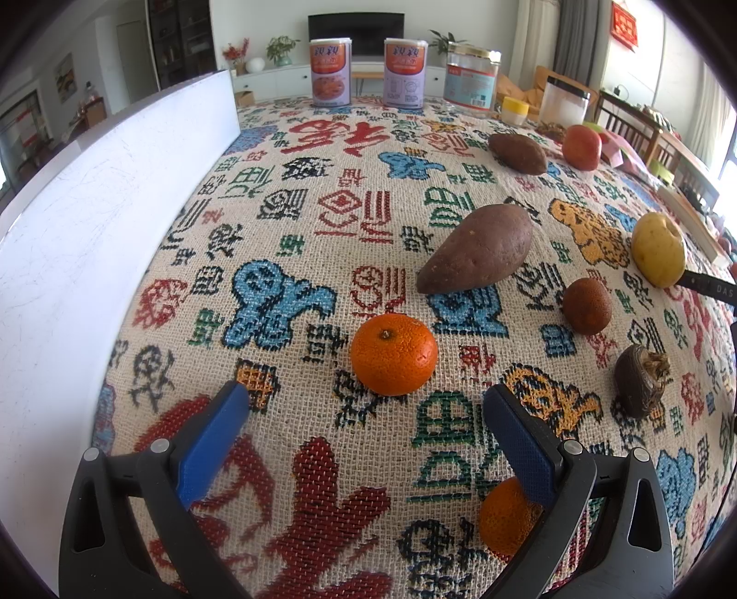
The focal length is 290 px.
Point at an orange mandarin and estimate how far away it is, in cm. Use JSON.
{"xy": [393, 353], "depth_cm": 10.0}
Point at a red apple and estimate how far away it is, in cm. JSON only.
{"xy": [581, 146], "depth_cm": 24.8}
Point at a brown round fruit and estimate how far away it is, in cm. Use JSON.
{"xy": [586, 305], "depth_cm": 11.5}
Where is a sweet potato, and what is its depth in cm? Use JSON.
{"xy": [476, 249], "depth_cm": 12.4}
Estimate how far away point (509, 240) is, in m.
0.126
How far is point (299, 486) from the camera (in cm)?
9.0
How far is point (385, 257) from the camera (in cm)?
16.2
